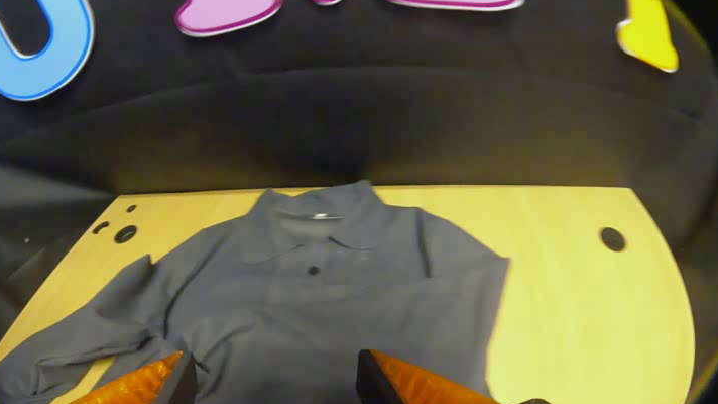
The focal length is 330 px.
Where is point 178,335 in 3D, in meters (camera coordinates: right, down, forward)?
(-0.197, 0.176, 0.298)

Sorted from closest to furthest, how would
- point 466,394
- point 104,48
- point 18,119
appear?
point 466,394
point 104,48
point 18,119

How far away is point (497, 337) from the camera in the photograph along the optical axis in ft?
1.006

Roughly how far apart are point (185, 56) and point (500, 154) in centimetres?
45.3

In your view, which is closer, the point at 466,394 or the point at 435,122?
the point at 466,394

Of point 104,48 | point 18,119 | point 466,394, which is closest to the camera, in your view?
point 466,394

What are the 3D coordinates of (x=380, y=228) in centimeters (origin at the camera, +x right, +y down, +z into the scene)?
(3.2, 4.2, 45.7)

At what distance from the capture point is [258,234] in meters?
0.464

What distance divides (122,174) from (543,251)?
74.3 centimetres

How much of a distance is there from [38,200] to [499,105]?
0.956 metres

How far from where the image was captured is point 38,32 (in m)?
0.205

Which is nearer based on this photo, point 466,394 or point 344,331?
point 466,394

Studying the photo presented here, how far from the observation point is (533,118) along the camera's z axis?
392 mm

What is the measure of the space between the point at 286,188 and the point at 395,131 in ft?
0.763

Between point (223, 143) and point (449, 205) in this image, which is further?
point (449, 205)

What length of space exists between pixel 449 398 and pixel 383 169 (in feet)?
1.410

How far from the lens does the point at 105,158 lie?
455 millimetres

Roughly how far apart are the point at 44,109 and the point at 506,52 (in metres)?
0.669

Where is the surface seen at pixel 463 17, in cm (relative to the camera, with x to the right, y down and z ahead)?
(12.6, -21.4, 27.8)

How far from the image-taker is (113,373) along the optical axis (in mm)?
249

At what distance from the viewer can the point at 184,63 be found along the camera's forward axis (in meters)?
0.312

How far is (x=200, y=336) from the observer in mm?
295

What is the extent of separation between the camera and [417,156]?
0.473 meters
